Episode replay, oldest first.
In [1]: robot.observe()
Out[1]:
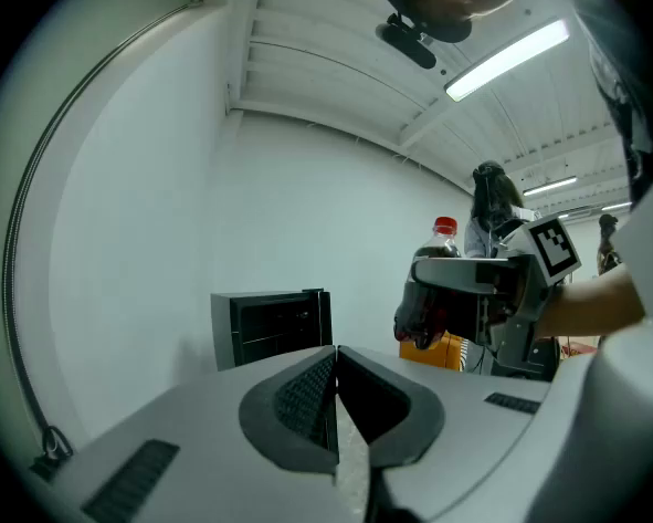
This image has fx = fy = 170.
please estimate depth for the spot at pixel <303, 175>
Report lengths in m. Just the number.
1.46

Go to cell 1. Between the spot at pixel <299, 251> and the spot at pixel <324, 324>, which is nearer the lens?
spot at pixel <324, 324>

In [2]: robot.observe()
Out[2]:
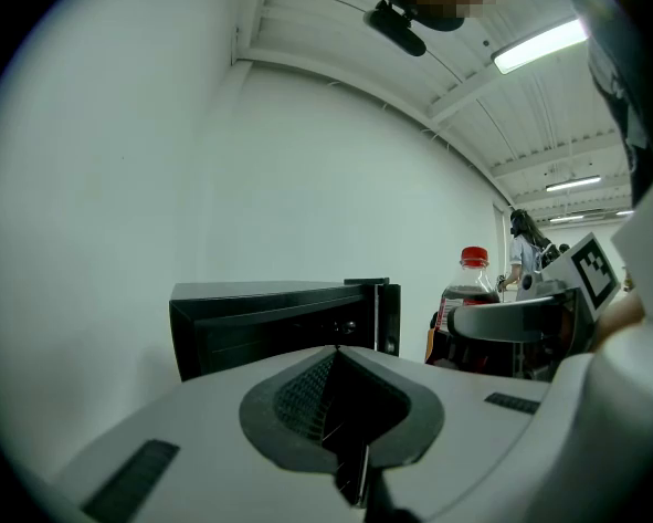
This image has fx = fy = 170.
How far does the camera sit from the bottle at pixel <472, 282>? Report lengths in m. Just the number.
0.13

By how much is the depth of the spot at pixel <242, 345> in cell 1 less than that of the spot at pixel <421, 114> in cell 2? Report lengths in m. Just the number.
0.80

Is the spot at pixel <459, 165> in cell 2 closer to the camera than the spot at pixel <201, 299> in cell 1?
No

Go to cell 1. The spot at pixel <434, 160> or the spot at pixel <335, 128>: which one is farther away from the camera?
spot at pixel <434, 160>

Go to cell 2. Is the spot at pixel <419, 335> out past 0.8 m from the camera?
Yes

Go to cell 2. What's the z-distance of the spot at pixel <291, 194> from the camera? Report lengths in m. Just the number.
0.96

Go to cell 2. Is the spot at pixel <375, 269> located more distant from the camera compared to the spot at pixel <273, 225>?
Yes

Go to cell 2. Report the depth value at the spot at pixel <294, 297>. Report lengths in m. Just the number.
0.23

